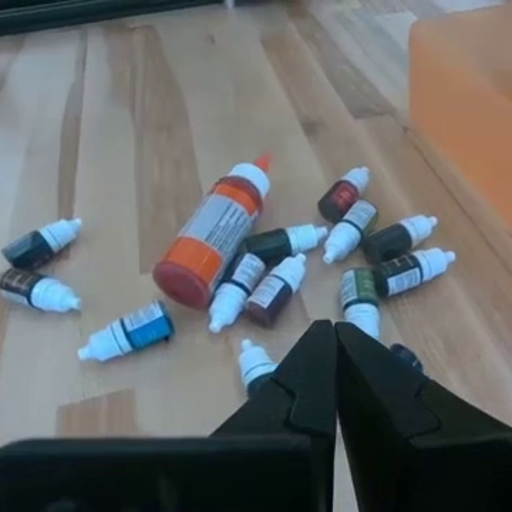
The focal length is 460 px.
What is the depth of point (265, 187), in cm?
29.5
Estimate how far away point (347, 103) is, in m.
0.393
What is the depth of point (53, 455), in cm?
3.5
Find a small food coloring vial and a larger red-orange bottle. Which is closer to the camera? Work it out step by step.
Small food coloring vial: at (33, 249), depth ≈ 27.8 cm
Larger red-orange bottle: at (188, 272), depth ≈ 24.1 cm
Depths: 24.1 < 27.8
Closer to the camera: larger red-orange bottle
